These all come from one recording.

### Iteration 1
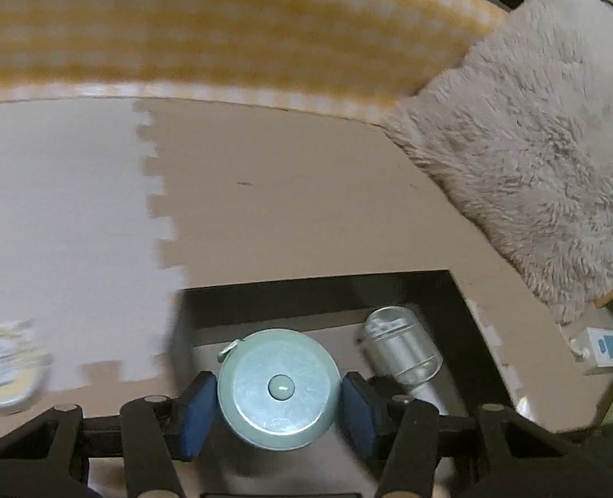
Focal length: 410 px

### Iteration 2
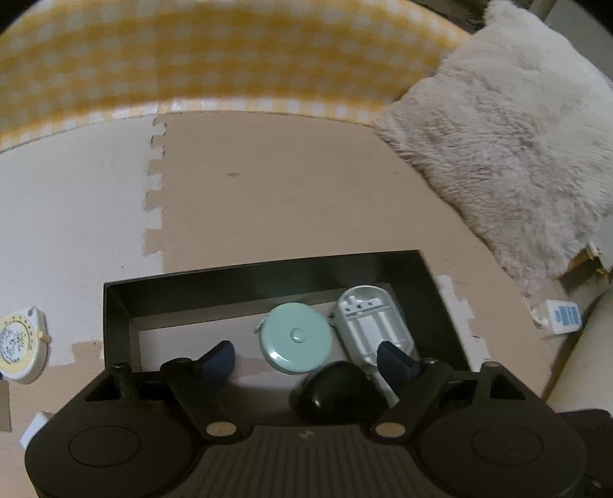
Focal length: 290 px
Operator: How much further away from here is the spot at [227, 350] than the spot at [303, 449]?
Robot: Around 3.1 inches.
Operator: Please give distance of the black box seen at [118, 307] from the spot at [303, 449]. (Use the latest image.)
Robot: Around 5.1 inches.
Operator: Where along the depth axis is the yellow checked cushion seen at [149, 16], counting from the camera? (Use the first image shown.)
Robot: Around 12.3 inches.
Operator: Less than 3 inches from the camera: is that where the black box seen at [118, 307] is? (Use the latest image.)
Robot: No.
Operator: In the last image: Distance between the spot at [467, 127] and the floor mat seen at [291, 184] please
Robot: Around 9.7 inches.
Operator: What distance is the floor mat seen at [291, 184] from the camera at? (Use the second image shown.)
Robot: Around 11.3 inches.
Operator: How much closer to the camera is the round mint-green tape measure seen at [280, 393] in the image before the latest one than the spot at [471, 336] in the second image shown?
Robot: 5.1 inches.
